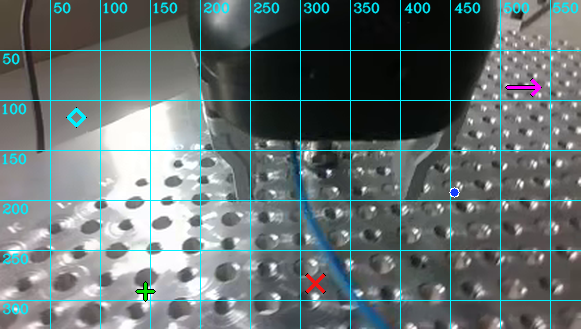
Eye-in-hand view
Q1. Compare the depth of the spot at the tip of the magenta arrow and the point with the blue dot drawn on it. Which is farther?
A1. spot at the tip of the magenta arrow

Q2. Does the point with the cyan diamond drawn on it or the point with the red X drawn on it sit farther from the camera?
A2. point with the cyan diamond drawn on it

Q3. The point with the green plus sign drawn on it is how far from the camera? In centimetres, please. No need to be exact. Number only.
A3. 15

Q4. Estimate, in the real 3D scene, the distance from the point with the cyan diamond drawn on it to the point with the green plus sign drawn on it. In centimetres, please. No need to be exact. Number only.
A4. 174

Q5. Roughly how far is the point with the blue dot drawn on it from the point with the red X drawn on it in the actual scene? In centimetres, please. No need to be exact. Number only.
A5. 8

